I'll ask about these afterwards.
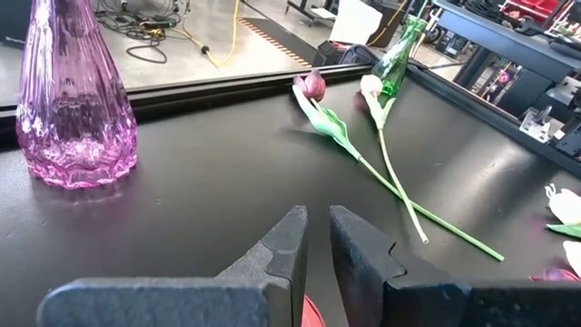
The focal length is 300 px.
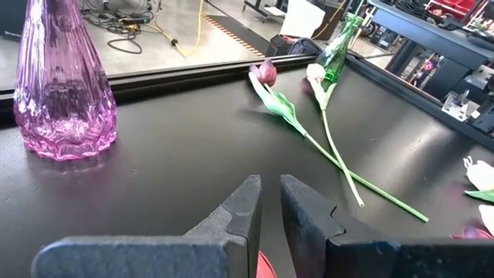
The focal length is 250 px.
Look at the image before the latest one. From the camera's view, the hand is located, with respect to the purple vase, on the right.
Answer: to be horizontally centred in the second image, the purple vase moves right.
